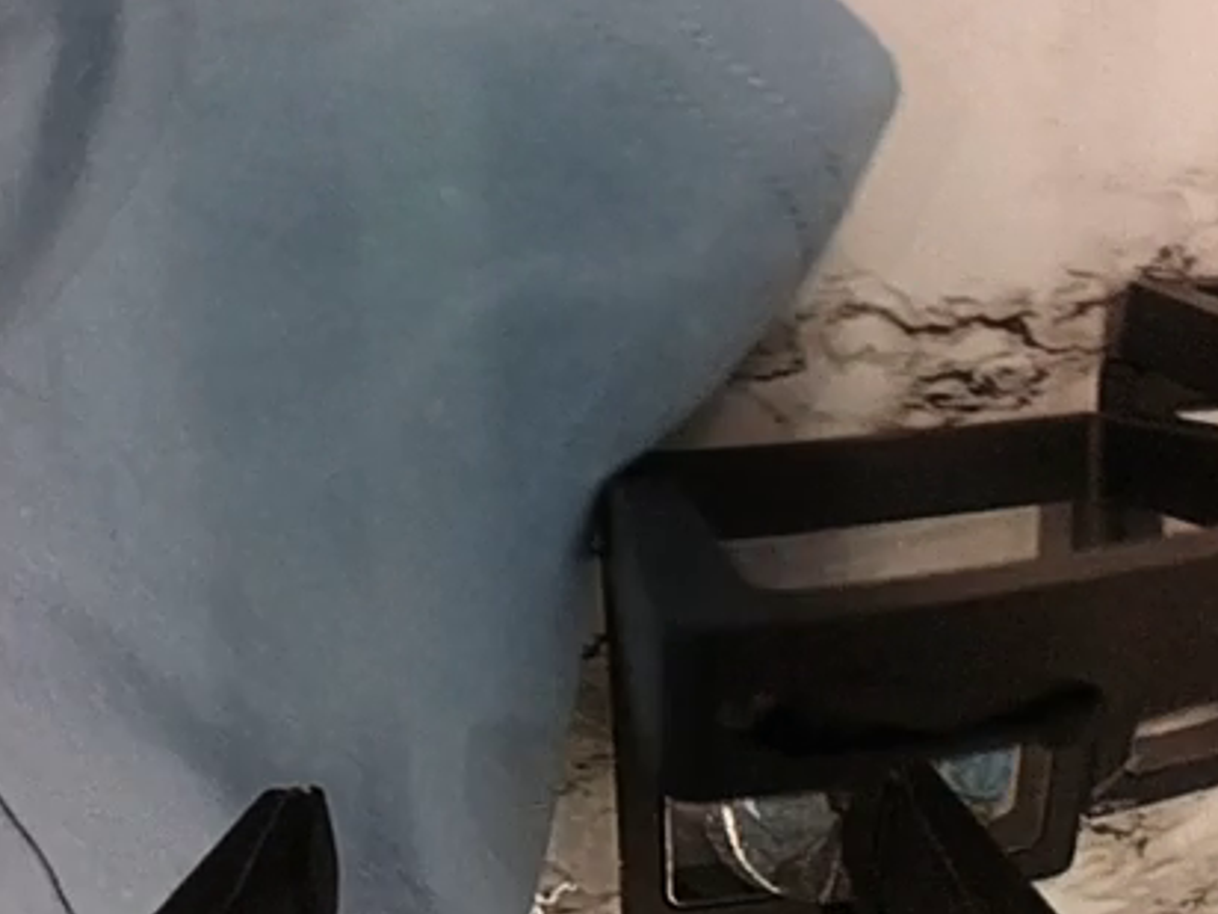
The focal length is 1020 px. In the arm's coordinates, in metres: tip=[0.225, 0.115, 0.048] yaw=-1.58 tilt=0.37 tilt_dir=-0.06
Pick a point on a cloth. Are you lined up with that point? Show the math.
Cloth: pixel (172, 291)
Where the gripper would land: (563, 720)
Gap right in the picture: about -0.047 m
Gap up in the picture: about 0.054 m
Picture right, in the arm's axes = (cos(yaw), sin(yaw)) = (cos(-1.58), sin(-1.58)) = (-0.009, -1.000)
Picture up, in the arm's axes = (-sin(yaw), cos(yaw)) = (1.000, -0.009)
Move = gap right * picture right + gap up * picture up = -0.047 * (-0.009, -1.000) + 0.054 * (1.000, -0.009) = (0.054, 0.047) m
Target = tip + move = (0.225, 0.115) + (0.054, 0.047) = (0.279, 0.162) m
Distance to move = sqrt(0.054^2 + 0.047^2) = 0.072 m
Lined up (within 0.02 m)? 0.072 >= 0.02, so no
